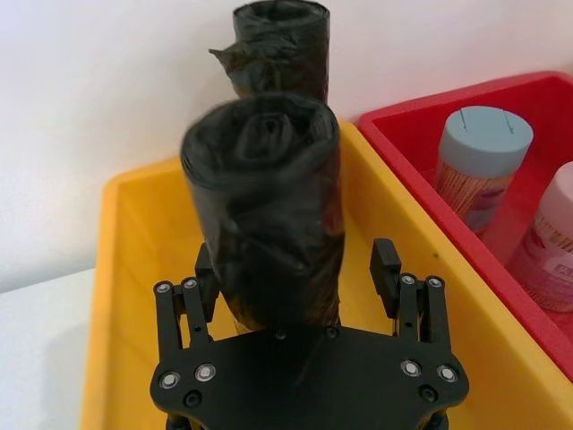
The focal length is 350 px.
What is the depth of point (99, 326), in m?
0.16
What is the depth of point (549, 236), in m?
0.19
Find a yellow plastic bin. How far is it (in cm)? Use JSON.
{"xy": [149, 237], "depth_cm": 26.9}
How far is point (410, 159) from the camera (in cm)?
29.3
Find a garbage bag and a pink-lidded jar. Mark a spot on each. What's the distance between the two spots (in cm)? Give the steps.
Garbage bag: at (279, 53), depth ~ 15.0 cm
Pink-lidded jar: at (540, 264), depth ~ 20.2 cm
Difference across the image ~ 17.9 cm
Depth difference = 20.2 - 15.0 = 5.2 cm
Distance = sqrt(difference across the image**2 + depth difference**2) = sqrt(17.9**2 + 5.2**2) = 18.6 cm
